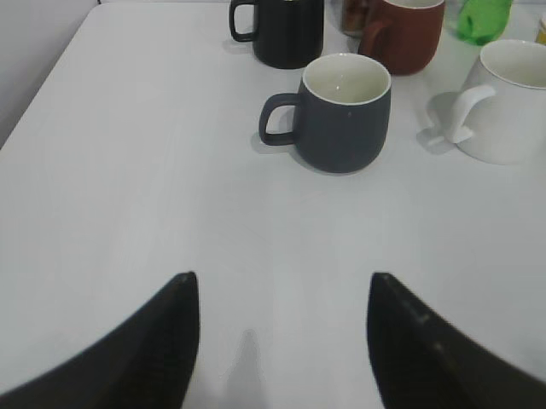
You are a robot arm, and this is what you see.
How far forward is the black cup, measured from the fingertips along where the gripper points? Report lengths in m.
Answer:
0.251
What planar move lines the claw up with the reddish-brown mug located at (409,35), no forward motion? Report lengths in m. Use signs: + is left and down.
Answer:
(-0.145, -0.068)
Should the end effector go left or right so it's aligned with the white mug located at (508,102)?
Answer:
right
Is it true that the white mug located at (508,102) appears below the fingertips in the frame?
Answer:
no
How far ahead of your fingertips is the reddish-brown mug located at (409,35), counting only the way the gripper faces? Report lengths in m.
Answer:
0.400
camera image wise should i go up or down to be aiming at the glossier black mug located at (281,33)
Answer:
up
